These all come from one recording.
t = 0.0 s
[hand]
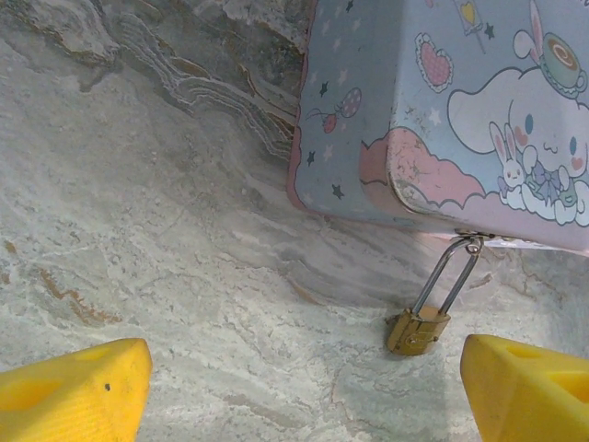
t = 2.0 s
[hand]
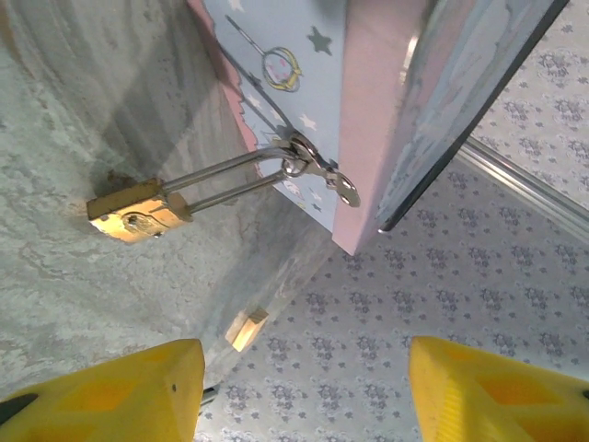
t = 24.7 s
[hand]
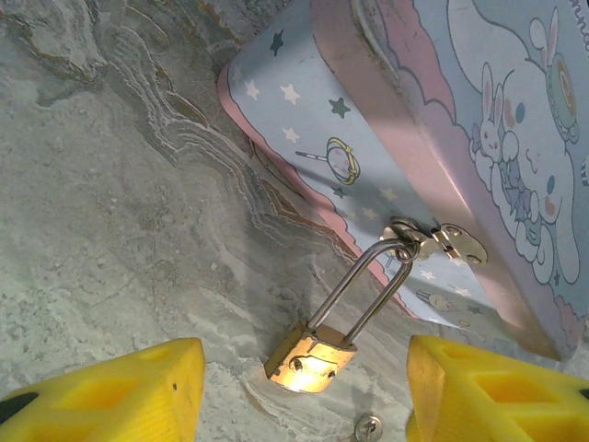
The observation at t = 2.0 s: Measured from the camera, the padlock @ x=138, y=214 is 0.123 meters away.
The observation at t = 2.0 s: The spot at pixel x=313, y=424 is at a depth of 0.657 meters.
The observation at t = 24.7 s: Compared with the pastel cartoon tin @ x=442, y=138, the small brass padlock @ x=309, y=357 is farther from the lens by 0.046 meters.
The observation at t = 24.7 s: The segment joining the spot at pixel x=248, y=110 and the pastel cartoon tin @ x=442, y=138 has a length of 0.068 meters.
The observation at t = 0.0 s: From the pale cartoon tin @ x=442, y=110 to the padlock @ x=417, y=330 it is 0.118 meters.
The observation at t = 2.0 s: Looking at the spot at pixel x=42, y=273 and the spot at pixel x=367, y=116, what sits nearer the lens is the spot at pixel x=367, y=116.
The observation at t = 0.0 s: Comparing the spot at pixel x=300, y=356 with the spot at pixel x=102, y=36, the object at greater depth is the spot at pixel x=300, y=356.
